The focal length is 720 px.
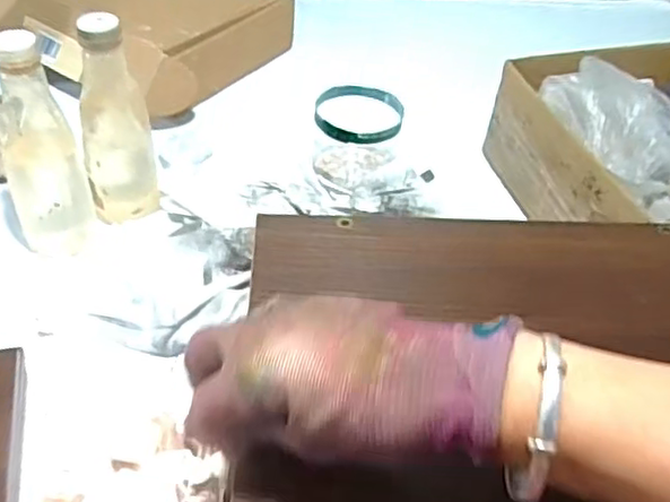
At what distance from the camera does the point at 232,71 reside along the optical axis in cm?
105.9

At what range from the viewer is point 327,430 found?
0.923 ft

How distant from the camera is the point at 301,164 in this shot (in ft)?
2.974

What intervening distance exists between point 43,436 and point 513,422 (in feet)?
1.526

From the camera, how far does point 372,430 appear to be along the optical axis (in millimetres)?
278

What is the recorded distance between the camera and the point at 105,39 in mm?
667

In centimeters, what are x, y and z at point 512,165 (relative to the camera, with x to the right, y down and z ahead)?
(21.4, -10.3, 88.0)

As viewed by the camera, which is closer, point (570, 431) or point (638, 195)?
point (570, 431)

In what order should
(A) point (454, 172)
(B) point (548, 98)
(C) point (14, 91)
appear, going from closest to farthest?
1. (C) point (14, 91)
2. (B) point (548, 98)
3. (A) point (454, 172)

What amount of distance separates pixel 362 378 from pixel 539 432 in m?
0.069

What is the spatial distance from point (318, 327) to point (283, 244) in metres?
0.183

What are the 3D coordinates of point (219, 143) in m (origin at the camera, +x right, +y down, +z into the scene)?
(-0.151, -0.141, 0.939)

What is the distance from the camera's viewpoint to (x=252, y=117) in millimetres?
1010

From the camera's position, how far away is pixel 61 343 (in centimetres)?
67.9

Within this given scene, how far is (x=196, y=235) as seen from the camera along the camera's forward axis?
0.708 metres

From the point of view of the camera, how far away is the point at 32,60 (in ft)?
2.102

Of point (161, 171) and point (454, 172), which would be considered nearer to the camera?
point (161, 171)

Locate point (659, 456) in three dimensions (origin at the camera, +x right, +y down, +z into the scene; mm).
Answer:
(109, 69, 244)

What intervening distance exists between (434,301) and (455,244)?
42 mm

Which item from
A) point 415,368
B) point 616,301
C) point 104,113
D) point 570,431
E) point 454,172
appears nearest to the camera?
point 570,431

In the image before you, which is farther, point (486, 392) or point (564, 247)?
point (564, 247)

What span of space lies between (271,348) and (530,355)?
0.331ft

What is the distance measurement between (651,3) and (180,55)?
2.935 feet
